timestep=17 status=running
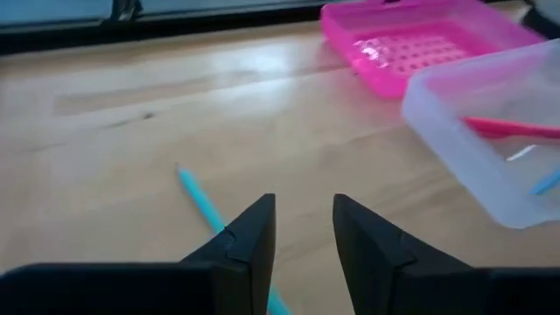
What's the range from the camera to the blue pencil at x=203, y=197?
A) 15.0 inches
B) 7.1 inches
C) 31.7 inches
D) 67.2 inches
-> B) 7.1 inches
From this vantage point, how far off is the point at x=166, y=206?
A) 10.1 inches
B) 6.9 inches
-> B) 6.9 inches
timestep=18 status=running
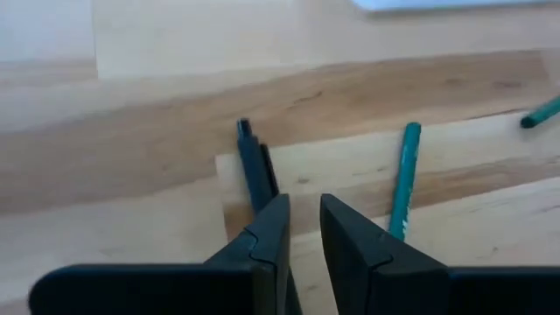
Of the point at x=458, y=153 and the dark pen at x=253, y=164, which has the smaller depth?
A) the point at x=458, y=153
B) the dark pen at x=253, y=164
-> B) the dark pen at x=253, y=164
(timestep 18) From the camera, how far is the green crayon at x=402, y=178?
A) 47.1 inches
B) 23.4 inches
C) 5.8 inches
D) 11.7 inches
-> C) 5.8 inches
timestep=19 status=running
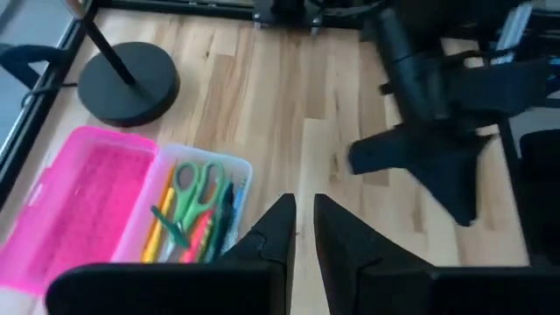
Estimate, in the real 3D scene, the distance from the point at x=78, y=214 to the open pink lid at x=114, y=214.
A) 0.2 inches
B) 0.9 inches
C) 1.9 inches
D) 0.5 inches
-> C) 1.9 inches
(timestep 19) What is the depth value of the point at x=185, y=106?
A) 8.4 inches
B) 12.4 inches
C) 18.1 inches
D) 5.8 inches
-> C) 18.1 inches
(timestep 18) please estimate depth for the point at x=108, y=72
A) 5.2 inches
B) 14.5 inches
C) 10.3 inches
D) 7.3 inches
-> A) 5.2 inches
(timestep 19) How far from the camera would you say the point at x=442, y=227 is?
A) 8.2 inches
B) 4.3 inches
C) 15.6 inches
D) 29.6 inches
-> C) 15.6 inches
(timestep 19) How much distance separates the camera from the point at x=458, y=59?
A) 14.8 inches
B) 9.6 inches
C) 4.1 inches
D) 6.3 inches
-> B) 9.6 inches
